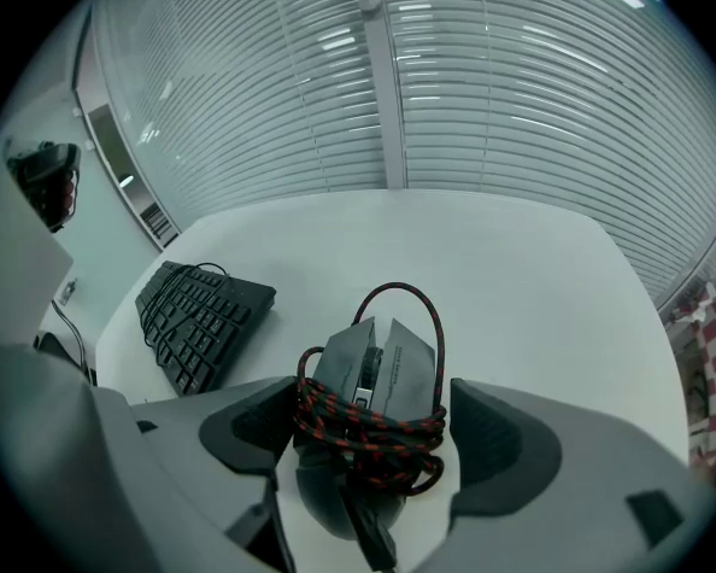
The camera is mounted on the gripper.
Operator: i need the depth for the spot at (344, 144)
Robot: 31 cm.
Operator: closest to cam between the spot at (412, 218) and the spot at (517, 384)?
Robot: The spot at (517, 384).
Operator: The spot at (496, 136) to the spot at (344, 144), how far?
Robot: 29 cm.
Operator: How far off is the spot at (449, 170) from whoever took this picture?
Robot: 29 cm.
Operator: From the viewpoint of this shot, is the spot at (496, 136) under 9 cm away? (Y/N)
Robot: N.
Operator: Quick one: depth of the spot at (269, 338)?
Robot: 17 cm.
